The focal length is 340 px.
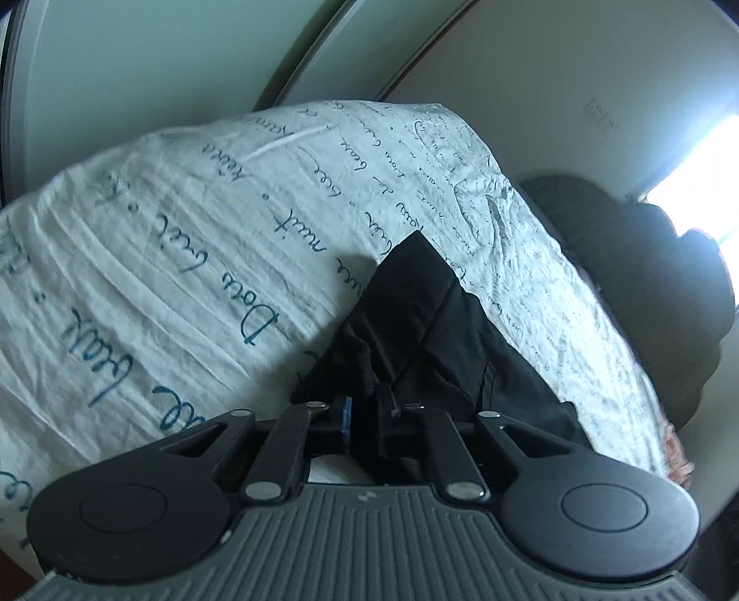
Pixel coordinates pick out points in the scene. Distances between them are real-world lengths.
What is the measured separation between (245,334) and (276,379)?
24 millimetres

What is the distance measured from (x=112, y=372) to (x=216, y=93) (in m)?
0.72

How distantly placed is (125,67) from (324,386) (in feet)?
1.80

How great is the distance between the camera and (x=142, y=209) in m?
0.13

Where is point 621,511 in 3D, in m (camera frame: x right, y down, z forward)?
(0.051, 0.040, 0.045)

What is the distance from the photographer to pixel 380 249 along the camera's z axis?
0.812ft

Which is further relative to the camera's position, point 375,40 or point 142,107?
point 375,40

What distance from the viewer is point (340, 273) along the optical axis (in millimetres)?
206

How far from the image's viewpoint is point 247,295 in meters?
0.15

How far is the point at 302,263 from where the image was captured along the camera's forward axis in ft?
0.62

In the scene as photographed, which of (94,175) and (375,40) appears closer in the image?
(94,175)

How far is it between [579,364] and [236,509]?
565mm

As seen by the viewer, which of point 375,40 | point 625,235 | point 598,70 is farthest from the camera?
point 625,235

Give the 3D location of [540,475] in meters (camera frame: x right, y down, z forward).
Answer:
(0.038, 0.036, 0.062)

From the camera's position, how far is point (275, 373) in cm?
14.7

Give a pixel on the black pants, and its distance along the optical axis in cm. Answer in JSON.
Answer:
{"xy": [429, 323], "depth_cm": 19.8}

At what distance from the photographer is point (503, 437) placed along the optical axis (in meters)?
0.08

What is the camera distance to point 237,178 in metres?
0.18
